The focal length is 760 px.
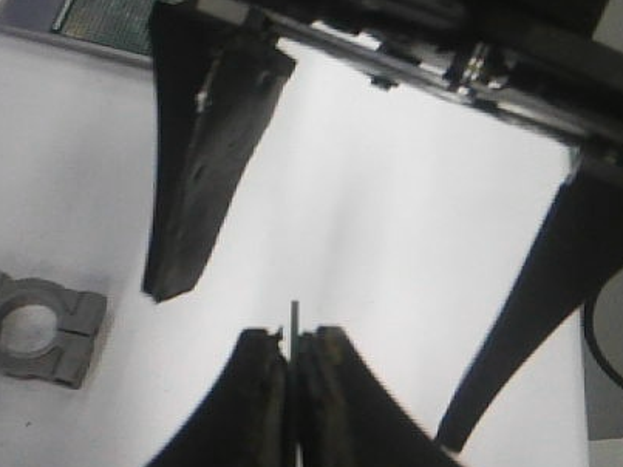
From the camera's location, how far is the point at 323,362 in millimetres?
100

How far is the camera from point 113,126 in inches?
14.13

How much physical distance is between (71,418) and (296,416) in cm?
21.0

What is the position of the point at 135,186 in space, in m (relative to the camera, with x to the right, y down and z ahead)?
(-0.081, -0.022, 0.345)

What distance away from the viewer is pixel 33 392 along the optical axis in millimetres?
292

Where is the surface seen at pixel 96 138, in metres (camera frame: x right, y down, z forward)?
(-0.101, -0.045, 0.354)

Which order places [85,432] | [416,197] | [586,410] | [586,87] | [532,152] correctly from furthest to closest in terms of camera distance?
[532,152]
[416,197]
[586,410]
[85,432]
[586,87]

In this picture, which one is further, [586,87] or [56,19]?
[56,19]

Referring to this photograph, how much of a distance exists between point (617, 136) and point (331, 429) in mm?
105

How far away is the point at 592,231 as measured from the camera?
6.80 inches

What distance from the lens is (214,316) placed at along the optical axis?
12.68 inches

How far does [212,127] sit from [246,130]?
0.057 ft

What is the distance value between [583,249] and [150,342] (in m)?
0.191

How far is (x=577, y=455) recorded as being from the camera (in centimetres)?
32.4

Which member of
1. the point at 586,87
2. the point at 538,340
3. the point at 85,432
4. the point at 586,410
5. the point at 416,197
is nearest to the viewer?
the point at 586,87

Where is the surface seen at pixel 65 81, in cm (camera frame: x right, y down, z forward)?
(-11.9, -7.4, 36.6)

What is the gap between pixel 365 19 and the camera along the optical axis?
0.160 metres

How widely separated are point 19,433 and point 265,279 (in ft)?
0.378

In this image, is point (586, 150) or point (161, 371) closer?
point (586, 150)

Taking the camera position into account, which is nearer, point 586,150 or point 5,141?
point 586,150

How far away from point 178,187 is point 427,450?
11.8 cm

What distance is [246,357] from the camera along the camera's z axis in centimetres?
10.2

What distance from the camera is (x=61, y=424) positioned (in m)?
0.289
